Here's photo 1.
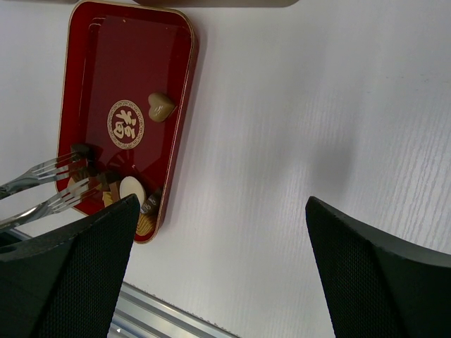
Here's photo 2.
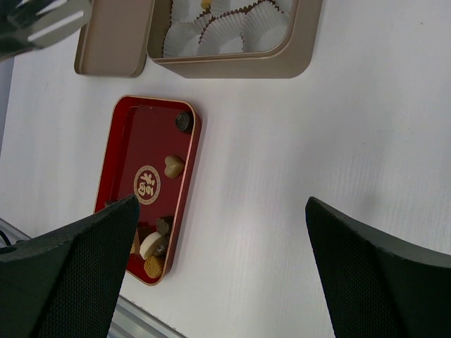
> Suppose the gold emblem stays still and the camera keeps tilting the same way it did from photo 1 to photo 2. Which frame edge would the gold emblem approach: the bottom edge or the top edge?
The bottom edge.
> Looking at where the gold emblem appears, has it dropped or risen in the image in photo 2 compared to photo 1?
Dropped.
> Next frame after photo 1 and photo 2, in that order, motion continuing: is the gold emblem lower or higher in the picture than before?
Lower.
